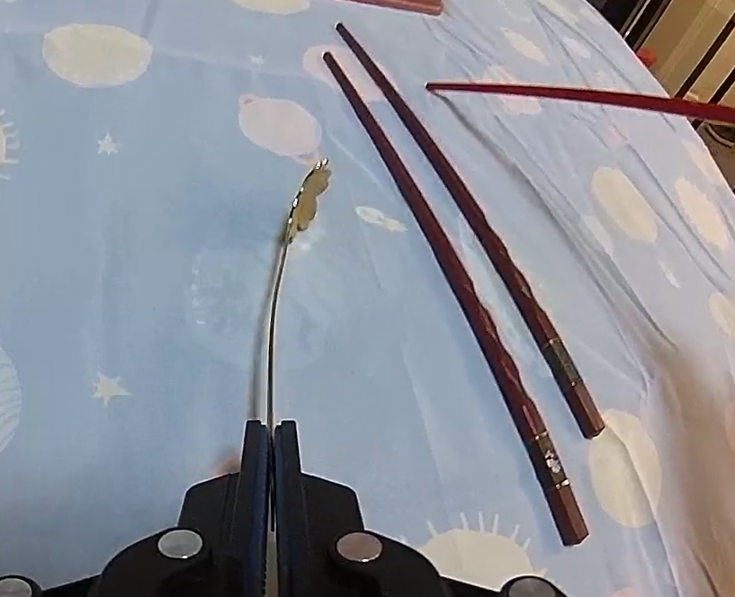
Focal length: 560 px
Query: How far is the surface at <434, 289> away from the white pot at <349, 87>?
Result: I'd need a view that shows the white pot, and this one doesn't.
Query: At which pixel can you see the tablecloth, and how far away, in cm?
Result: <1, 266>, 14.0 centimeters
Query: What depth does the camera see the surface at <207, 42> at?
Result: 23.3 centimeters
